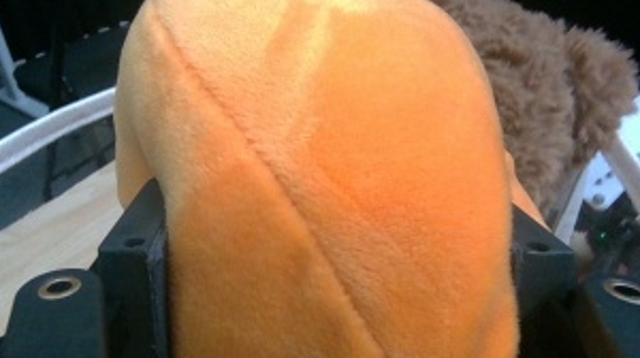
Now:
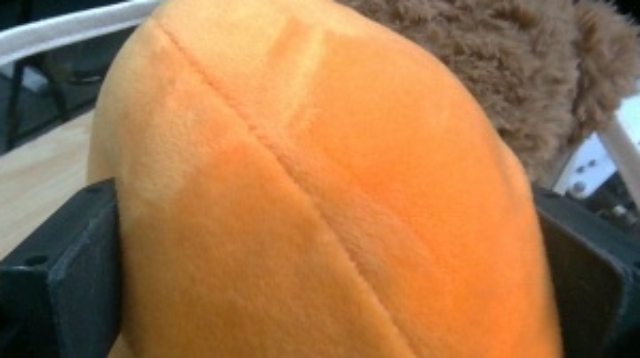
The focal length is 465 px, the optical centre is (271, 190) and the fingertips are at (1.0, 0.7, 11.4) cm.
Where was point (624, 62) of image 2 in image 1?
[617, 85]
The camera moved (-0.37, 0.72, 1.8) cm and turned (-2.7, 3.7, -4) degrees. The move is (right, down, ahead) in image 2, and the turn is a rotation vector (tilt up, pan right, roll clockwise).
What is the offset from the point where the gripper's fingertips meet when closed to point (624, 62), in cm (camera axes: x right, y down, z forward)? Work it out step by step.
Match in image 1: (617, 85)
Lens distortion: small
With the camera's turn undone = (617, 85) rotated by (2.7, -3.7, 4) degrees = (583, 90)
Disparity in x = 583 - 624 = -41 px
Pixels from centre = 583 - 271 = 312 px
Depth = (focal length × move right - pixels from centre × move ahead) / disparity = (465 × (-0.37) - 312 × 1.8) / (-41) = (-172.05 - 561.6) / (-41) = -733.65 / (-41) = 17.9 cm
Right of the camera ≈ 13.8 cm
Down from the camera ≈ -5.0 cm
Offset = (right, down, depth) - fingertips = (13.8, -5.0, 17.9) - (1.0, 0.7, 11.4) = (12.8, -5.7, 6.5) cm
If I closed now, would that point be between the fingertips? no
